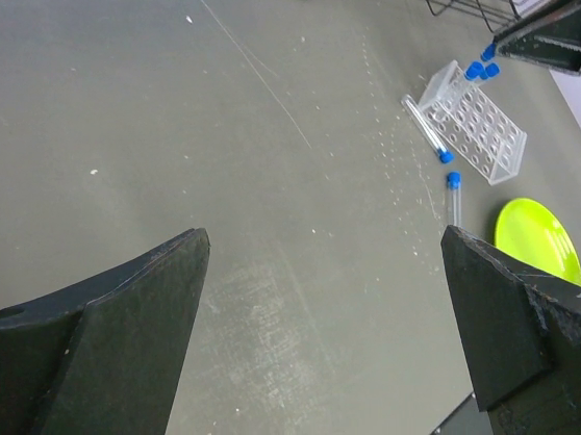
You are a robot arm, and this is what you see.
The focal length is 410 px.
Does the blue cap at column 453, row 177 lie left or right of the jaws?
=> right
How far ahead of the fingertips, in the direction they point, is the blue cap at column 453, row 177 (centimeters)? Number only.
=> 21.2
How far from the camera would you say the plate at column 529, row 234 is (centimeters)? Number only.
=> 48.2
how far left or right do the fingers have to go to be in line with the plate at column 529, row 234
Answer in centimeters. Number only. Use signs: + is right.
=> +24.6
